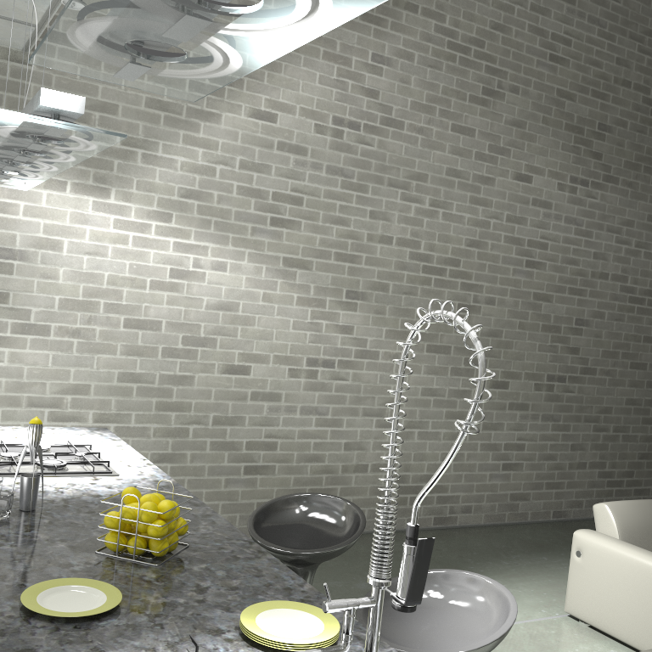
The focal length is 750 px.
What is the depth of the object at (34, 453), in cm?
230.9
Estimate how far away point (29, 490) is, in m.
2.281
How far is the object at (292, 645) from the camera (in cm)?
163.0
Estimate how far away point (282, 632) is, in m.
1.621
